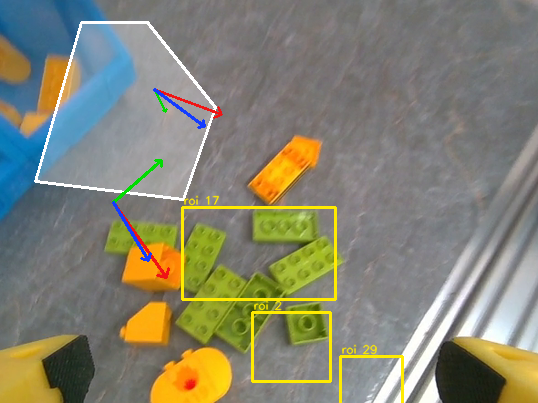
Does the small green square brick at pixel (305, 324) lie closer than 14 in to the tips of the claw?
Yes

